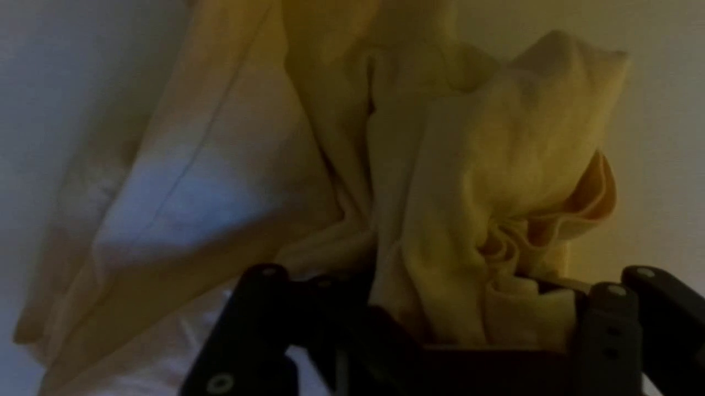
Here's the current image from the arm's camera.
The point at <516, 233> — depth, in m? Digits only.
0.128
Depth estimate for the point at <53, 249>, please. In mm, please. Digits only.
162
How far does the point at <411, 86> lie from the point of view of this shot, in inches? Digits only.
5.7
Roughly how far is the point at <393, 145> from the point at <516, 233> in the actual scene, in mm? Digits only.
48
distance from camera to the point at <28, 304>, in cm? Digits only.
16.6
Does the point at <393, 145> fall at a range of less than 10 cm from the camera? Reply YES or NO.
NO.
